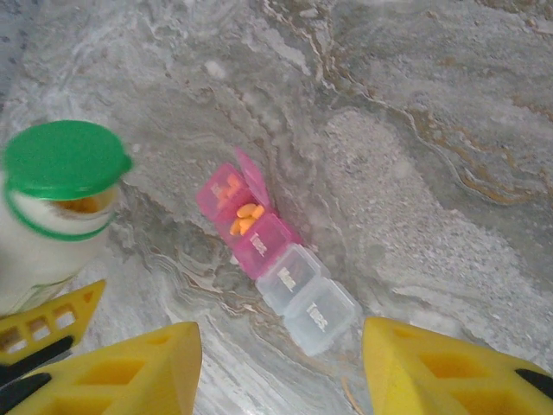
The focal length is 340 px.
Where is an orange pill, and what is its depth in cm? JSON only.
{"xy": [260, 209], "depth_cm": 24.6}
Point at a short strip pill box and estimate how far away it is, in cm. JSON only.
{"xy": [317, 309], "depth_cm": 19.3}
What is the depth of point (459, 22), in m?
0.21
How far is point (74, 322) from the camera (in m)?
0.17
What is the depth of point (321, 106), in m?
0.25
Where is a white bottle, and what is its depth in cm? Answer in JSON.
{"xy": [64, 168], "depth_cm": 11.3}
